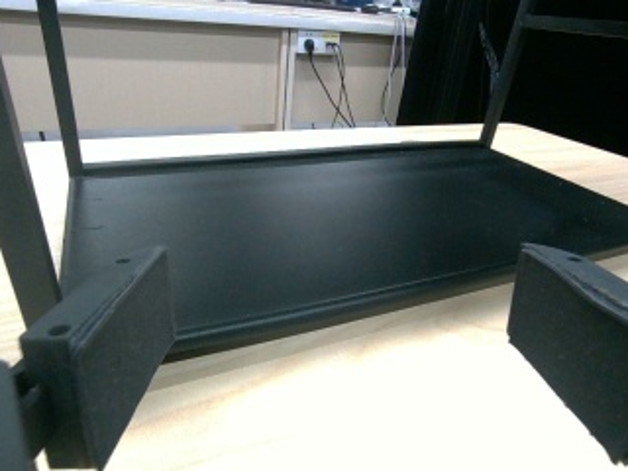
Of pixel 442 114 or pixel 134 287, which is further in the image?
pixel 442 114

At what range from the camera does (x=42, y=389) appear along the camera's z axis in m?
0.06

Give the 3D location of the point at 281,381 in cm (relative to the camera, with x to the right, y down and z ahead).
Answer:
(-1.4, 6.5, 18.8)

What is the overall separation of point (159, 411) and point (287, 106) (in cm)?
137.8

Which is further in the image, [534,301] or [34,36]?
[34,36]

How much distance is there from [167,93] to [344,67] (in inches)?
24.39

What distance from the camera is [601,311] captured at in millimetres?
77

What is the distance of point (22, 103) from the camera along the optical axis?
3.665 ft

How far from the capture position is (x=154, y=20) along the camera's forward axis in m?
1.16

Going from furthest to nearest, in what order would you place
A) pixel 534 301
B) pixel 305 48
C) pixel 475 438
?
pixel 305 48
pixel 475 438
pixel 534 301

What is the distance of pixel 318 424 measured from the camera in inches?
6.71

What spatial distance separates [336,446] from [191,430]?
0.06m

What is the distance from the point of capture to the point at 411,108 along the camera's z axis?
1438mm

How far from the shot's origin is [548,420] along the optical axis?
18.4cm

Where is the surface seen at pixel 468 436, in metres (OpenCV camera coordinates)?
(0.063, 0.082, 0.173)

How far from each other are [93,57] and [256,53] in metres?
0.47

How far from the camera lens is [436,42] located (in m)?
1.30

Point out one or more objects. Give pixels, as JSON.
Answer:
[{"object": "rack", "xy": [334, 226]}]
